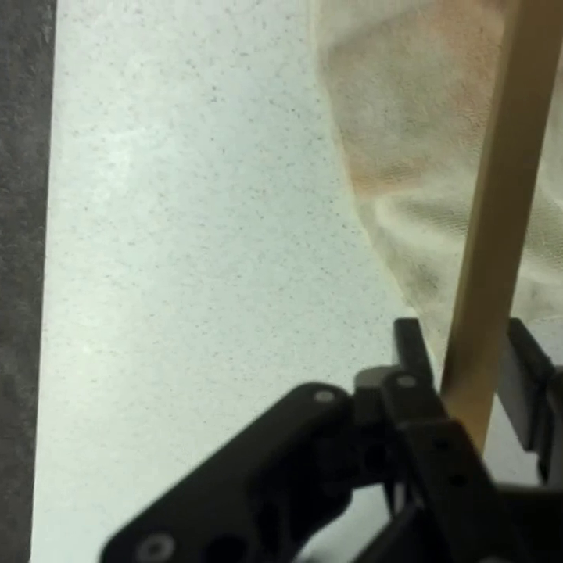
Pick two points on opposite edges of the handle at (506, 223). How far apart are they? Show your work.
True span ~ 1.5 cm
Endpoints: (471, 218), (526, 227)
Apparent span = sqrt((526 - 471)**2 + (227 - 218)**2) = 56 px
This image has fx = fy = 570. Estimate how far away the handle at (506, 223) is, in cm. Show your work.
Depth = focal length * true span / apparent span = 570 * 1.5 / 56 = 15.3 cm
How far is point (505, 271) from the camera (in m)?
0.154
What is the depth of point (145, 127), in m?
0.291
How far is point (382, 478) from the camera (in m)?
0.122
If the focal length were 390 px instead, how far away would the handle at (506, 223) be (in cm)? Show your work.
Depth = focal length * true span / apparent span = 390 * 1.5 / 56 = 10.4 cm
